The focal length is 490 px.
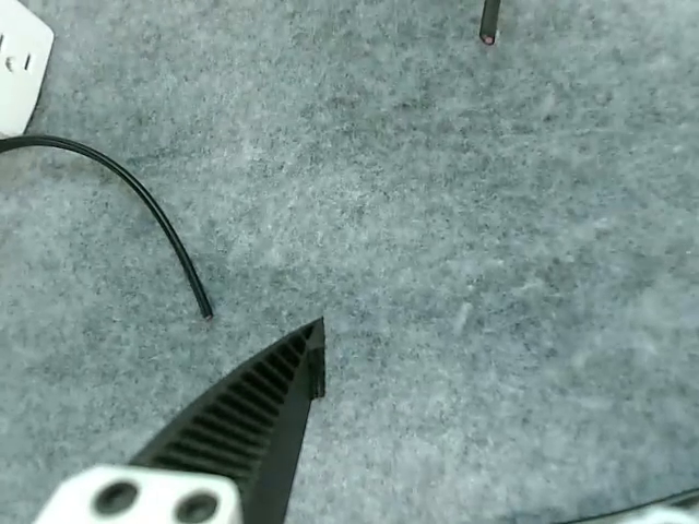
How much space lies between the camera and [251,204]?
17.1 centimetres

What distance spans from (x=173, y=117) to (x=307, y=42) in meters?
0.056

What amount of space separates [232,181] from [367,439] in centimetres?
9.7

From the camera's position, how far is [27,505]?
6.92 inches

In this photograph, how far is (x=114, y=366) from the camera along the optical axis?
175 millimetres

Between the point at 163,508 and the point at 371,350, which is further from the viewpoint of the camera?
the point at 371,350

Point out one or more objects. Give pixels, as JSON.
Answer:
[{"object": "black cord", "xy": [163, 230]}]

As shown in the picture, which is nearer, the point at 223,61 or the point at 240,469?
the point at 240,469

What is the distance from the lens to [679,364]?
13.8 centimetres

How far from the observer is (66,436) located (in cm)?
17.6

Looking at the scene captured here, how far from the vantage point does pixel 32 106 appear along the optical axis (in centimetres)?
18.8

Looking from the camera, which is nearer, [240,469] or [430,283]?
[240,469]

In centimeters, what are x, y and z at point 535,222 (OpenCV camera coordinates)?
(5.7, -1.2, 15.0)

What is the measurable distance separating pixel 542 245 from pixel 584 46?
6.3 cm

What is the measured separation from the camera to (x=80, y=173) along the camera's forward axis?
0.187 metres

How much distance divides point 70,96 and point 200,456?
166 mm

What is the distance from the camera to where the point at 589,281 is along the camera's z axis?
14.5cm

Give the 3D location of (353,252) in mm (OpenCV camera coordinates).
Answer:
(1, -3, 161)
